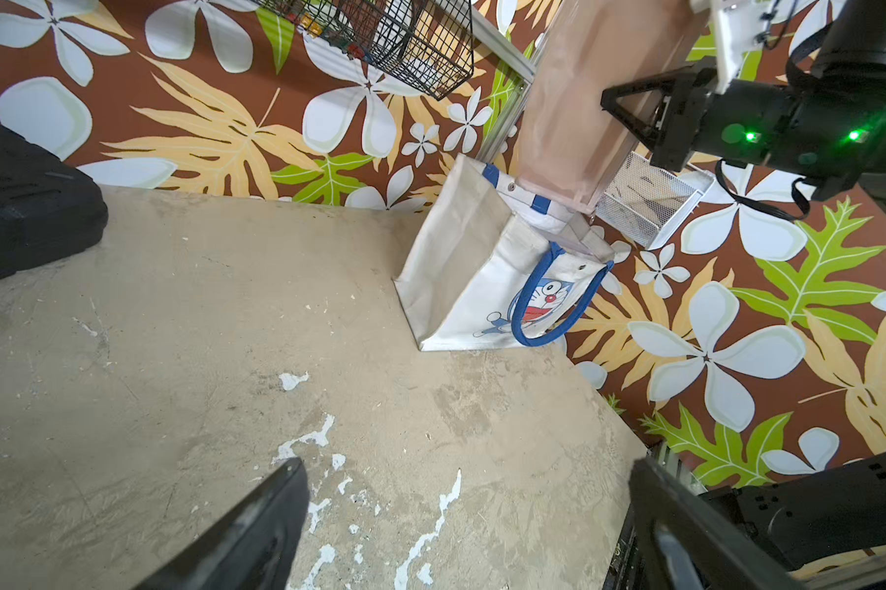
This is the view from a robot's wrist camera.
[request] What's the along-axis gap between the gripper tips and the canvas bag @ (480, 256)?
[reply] approx. 0.352 m
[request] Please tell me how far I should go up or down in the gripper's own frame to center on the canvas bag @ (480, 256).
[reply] 0.073 m down
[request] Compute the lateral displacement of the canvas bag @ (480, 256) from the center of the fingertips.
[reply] 0.014 m right
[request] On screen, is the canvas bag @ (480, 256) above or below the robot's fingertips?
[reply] above
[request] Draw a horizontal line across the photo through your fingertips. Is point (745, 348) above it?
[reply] yes
